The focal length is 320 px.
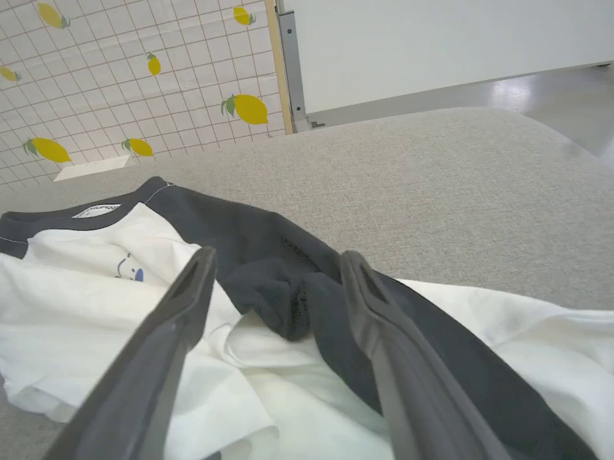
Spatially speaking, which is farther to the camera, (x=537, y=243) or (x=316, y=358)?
(x=537, y=243)

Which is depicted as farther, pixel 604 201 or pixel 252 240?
pixel 604 201

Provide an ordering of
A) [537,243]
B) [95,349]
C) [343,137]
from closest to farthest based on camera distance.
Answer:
1. [95,349]
2. [537,243]
3. [343,137]

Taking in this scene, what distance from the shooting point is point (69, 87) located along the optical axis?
71.5cm

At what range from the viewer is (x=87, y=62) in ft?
2.248

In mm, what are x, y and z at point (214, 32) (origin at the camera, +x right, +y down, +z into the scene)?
(-210, -455, 697)

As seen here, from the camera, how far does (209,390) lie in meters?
0.138

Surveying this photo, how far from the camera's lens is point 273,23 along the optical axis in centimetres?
70.8

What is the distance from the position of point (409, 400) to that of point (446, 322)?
0.381 feet

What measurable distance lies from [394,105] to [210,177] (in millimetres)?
950

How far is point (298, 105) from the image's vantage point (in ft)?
3.352

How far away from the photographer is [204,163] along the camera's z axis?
36.1 centimetres

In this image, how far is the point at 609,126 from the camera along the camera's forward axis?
1.017 meters

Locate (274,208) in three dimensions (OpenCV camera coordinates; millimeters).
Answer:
(-29, -19, 276)

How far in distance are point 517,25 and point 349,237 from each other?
1.120m

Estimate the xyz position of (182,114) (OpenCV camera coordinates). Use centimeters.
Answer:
(-33.2, -31.1, 81.1)

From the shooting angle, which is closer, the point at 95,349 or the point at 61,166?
the point at 95,349

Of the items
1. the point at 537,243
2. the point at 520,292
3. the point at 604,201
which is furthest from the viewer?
the point at 604,201

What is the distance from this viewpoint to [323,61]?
95.6 cm

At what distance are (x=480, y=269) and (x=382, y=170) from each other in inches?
5.07

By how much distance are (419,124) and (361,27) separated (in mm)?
701

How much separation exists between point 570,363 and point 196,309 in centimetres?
17.2

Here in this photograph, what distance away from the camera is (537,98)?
1186 millimetres
